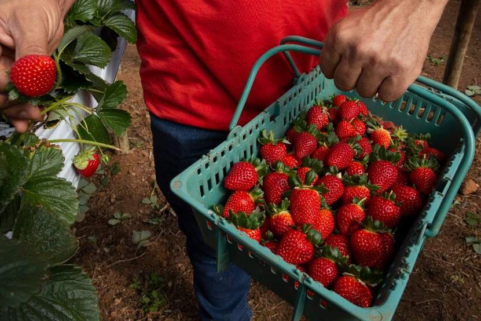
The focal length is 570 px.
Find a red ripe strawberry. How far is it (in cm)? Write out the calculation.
Location: (298, 245)
Endpoints: (279, 255), (318, 233)
Size in the image = sqrt((318 - 279)**2 + (255 - 233)**2) = 45 px
Real size ~ 4.0 cm
Distance from the camera = focal length * real size / size in the image = 570 * 4.0 / 45 = 50.7 cm
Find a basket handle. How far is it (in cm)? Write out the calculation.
Location: (255, 73)
Endpoints: (229, 130), (304, 38)
Size in the image = sqrt((304 - 229)**2 + (130 - 38)**2) = 119 px
Real size ~ 11.1 cm
Distance from the camera = focal length * real size / size in the image = 570 * 11.1 / 119 = 53.2 cm
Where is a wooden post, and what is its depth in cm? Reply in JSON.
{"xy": [462, 34], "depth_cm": 130.2}
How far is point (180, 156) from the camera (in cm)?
68.5
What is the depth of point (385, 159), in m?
0.630
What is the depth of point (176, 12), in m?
0.616
